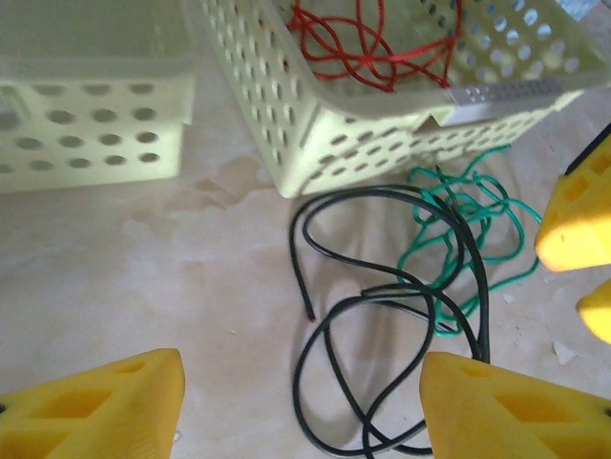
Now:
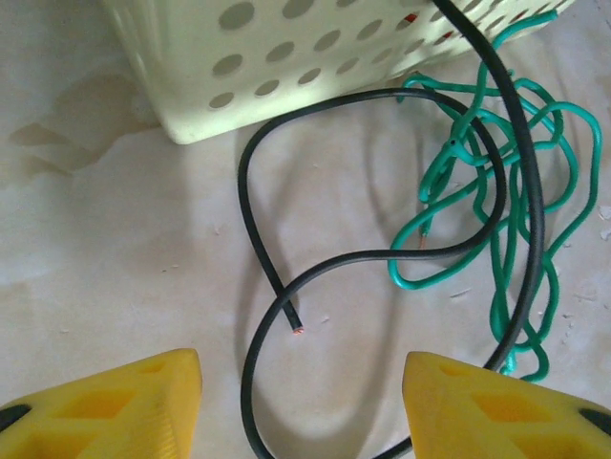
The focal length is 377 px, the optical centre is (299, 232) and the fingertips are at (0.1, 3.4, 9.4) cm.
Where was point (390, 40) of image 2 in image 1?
[406, 152]
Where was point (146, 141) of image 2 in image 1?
[266, 194]
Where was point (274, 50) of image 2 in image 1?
[349, 154]
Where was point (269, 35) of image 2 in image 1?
[349, 148]
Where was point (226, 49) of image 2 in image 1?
[328, 152]
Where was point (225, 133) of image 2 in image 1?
[310, 194]
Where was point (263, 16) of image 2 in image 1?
[349, 140]
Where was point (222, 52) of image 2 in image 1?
[326, 153]
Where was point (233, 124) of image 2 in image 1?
[315, 189]
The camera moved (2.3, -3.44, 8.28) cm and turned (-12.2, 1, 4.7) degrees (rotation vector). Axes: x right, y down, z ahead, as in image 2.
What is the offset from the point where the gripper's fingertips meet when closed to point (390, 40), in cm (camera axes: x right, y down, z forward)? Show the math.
Same point in image 1: (406, 152)
Lens distortion: small, but the point shifts too little to triangulate reliably
Estimated depth ≈ 11.8 cm
Right of the camera = (x - centre x) · depth / focal length = (390 - 299) · 11.8 / 377 = 2.8 cm
Down from the camera = (y - centre y) · depth / focal length = (40 - 232) · 11.8 / 377 = -6.0 cm
From the fingertips = (right, down, depth) - fingertips = (2.8, -6.0, 11.8) - (0.1, 3.4, 9.4) = (2.7, -9.4, 2.4) cm
Would the fingertips close on that exact spot? no
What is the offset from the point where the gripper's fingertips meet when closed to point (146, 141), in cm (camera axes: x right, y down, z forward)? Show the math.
Same point in image 1: (266, 194)
Lens distortion: small
Corrected for the turn = (266, 194) rotated by (12.2, -1, -4.7) degrees = (251, 113)
Parallax in x = 251 - 146 = 105 px
Pixels from centre = 251 - 299 = -48 px
Depth = (focal length · move right - pixels from centre · move ahead) / parallax = (377 · 2.3 - (-48) · 8.28) / 105 = (867.1 - (-397.44)) / 105 = 1264.54 / 105 = 12.0 cm
Right of the camera = (x - centre x) · depth / focal length = (146 - 299) · 12.0 / 377 = -4.9 cm
Down from the camera = (y - centre y) · depth / focal length = (141 - 232) · 12.0 / 377 = -2.9 cm
From the fingertips = (right, down, depth) - fingertips = (-4.9, -2.9, 12.0) - (0.1, 3.4, 9.4) = (-5.0, -6.3, 2.6) cm
Would the fingertips close on that exact spot? no
